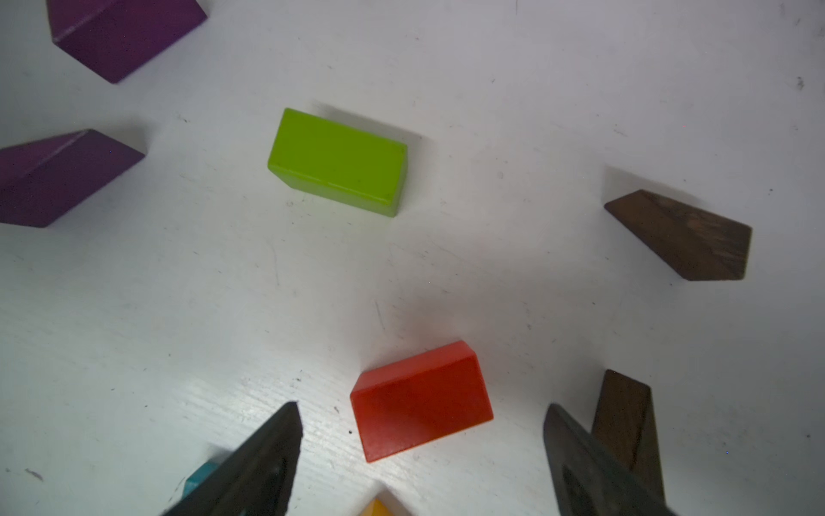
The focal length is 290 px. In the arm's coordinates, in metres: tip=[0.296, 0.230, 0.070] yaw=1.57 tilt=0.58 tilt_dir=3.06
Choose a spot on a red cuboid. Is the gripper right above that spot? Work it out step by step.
Red cuboid: pixel (422, 402)
Spot straight below the gripper: (411, 387)
Gap right in the image ~ 0.005 m
Gap up in the image ~ -0.006 m
Image right, in the arm's axes = (cos(yaw), sin(yaw)) = (cos(1.57), sin(1.57)) = (0.001, 1.000)
Image up, in the arm's axes = (-sin(yaw), cos(yaw)) = (-1.000, 0.001)
Move = gap right * image right + gap up * image up = 0.005 * (0.001, 1.000) + (-0.006) * (-1.000, 0.001) = (0.006, 0.005) m
Target = tip + move = (0.296, 0.230) + (0.006, 0.005) = (0.302, 0.235) m
Distance to move = sqrt(0.006**2 + 0.005**2) = 0.008 m
Lined up (within 0.02 m)? 0.008 < 0.02, so yes
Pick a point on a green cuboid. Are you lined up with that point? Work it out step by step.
Green cuboid: pixel (339, 163)
Spot straight below the gripper: (411, 387)
Gap right in the image ~ -0.034 m
Gap up in the image ~ 0.095 m
Image right, in the arm's axes = (cos(yaw), sin(yaw)) = (cos(1.57), sin(1.57)) = (0.001, 1.000)
Image up, in the arm's axes = (-sin(yaw), cos(yaw)) = (-1.000, 0.001)
Move = gap right * image right + gap up * image up = -0.034 * (0.001, 1.000) + 0.095 * (-1.000, 0.001) = (-0.095, -0.034) m
Target = tip + move = (0.296, 0.230) + (-0.095, -0.034) = (0.201, 0.196) m
Distance to move = sqrt((-0.095)**2 + (-0.034)**2) = 0.101 m
Lined up (within 0.02 m)? 0.101 >= 0.02, so no
